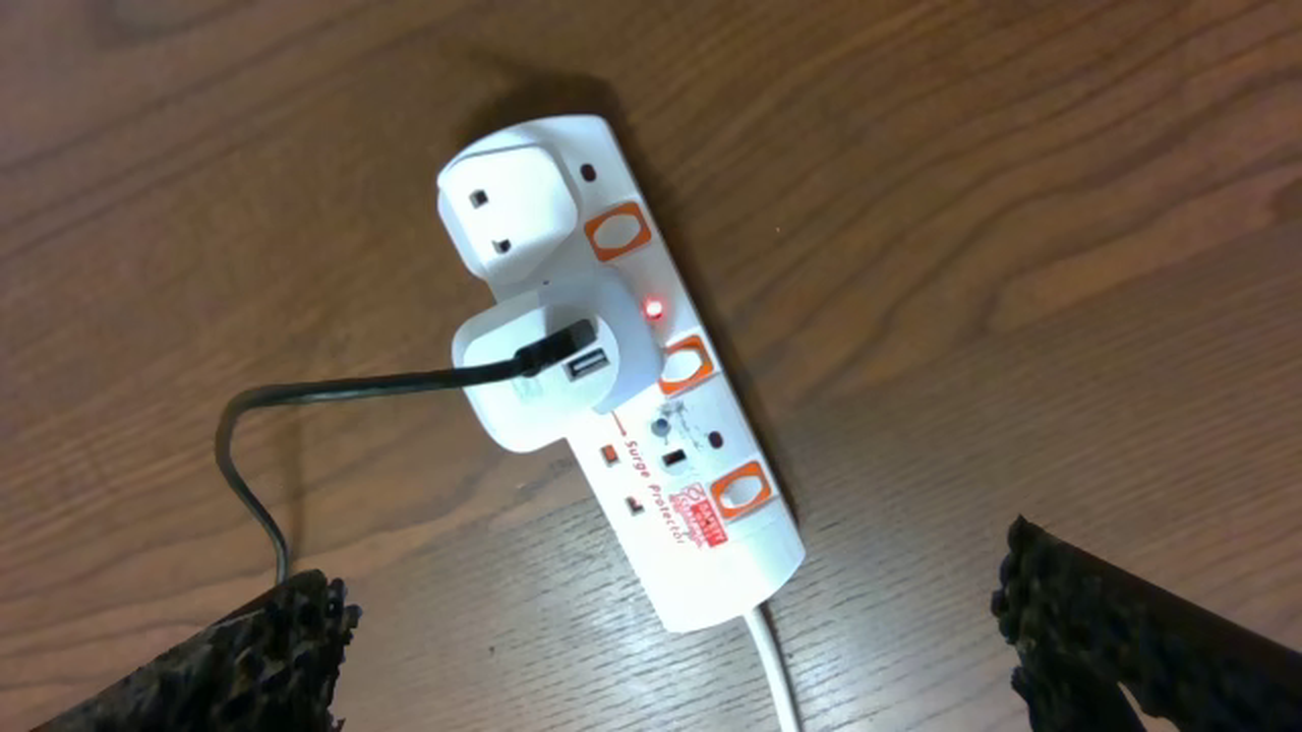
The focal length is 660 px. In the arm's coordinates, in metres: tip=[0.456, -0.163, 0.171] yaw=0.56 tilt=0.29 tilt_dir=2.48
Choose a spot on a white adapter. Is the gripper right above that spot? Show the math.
White adapter: pixel (544, 214)
Spot straight below the gripper: (689, 391)
Error right in the picture: about -0.053 m
Error up in the picture: about 0.065 m
Picture right, in the arm's axes = (cos(yaw), sin(yaw)) = (cos(0.56), sin(0.56)) = (0.847, 0.531)
Picture up, in the arm's axes = (-sin(yaw), cos(yaw)) = (-0.531, 0.847)
Move = error right * picture right + error up * picture up = -0.053 * (0.847, 0.531) + 0.065 * (-0.531, 0.847) = (-0.079, 0.027) m
Goal = tip + move = (0.456, -0.163) + (-0.079, 0.027) = (0.377, -0.136) m
Length of the move = sqrt((-0.079)^2 + 0.027^2) = 0.083 m
Lined up (within 0.02 m)? 0.083 >= 0.02, so no
